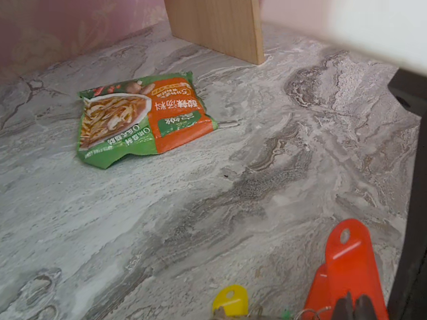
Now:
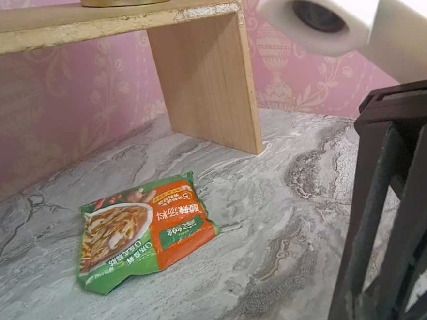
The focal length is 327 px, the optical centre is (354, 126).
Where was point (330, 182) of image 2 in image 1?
[330, 95]
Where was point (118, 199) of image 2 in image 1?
[117, 88]
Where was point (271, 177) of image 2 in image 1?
[271, 86]
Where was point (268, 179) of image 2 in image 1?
[268, 87]
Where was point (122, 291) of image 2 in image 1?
[121, 168]
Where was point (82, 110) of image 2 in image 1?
[79, 3]
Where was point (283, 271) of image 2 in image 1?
[278, 165]
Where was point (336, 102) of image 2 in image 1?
hidden
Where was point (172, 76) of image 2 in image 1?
out of view
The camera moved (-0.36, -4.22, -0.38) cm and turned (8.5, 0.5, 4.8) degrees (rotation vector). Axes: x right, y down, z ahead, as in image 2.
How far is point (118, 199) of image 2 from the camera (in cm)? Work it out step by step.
In image 1: (117, 88)
Lens distortion: small, but non-square pixels can throw off triangulation
Estimated depth ≈ 39.2 cm
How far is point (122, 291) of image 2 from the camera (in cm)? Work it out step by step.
In image 1: (121, 168)
Lens distortion: small, but non-square pixels can throw off triangulation
Estimated depth ≈ 30.2 cm
